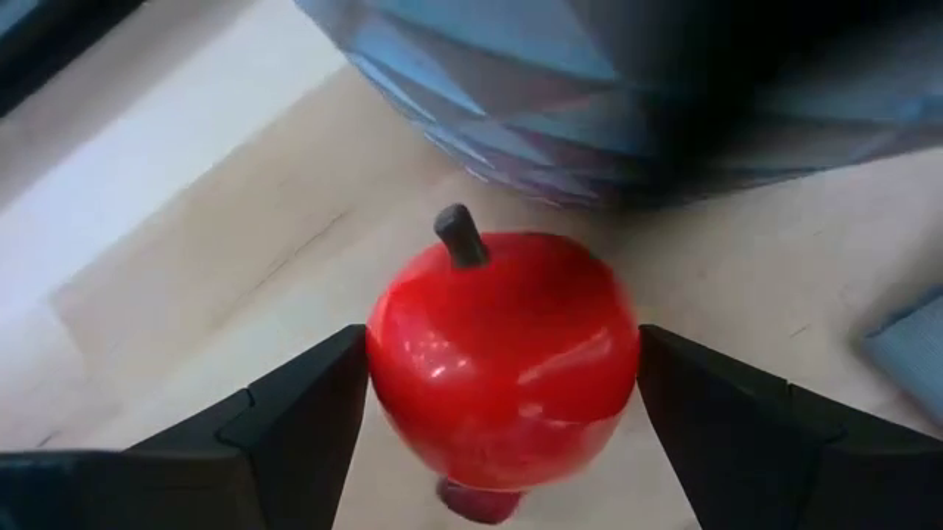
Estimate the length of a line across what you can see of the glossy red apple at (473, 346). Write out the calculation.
Actual size: about 5.5 cm
Opposite edges: (389, 286), (607, 442)
Size in the image = sqrt((607 - 389)^2 + (442 - 286)^2) = 268 px
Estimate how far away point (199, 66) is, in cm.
14.5
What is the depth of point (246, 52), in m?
0.143
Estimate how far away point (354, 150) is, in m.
0.141
